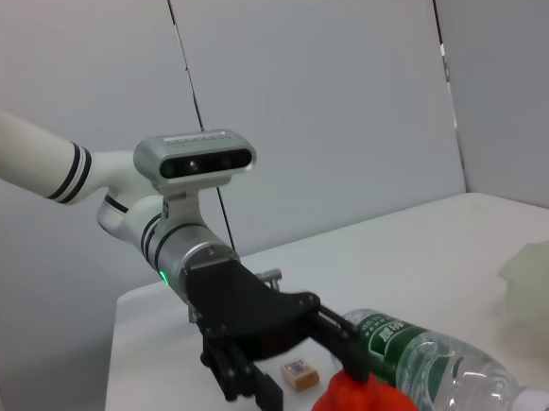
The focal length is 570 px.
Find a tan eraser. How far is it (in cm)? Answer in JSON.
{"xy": [300, 373], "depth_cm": 48.4}
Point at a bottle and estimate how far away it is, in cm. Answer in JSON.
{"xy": [442, 372], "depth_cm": 37.1}
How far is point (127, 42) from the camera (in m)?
0.827
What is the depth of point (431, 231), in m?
0.807
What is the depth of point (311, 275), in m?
0.743
